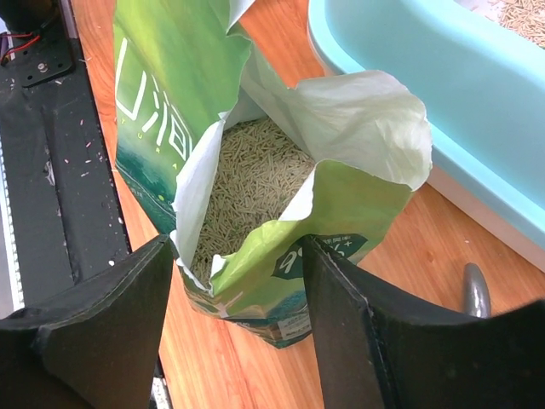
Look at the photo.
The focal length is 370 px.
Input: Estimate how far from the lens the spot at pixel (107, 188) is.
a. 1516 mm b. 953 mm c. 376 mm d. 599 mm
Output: c
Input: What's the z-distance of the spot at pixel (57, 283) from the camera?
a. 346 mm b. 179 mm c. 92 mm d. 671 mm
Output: a
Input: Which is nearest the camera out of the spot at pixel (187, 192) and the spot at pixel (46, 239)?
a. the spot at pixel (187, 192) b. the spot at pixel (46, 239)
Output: a
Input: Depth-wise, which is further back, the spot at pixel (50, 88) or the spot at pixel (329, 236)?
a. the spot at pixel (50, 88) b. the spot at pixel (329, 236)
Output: a
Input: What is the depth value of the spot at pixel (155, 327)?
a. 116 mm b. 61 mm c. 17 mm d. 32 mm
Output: a
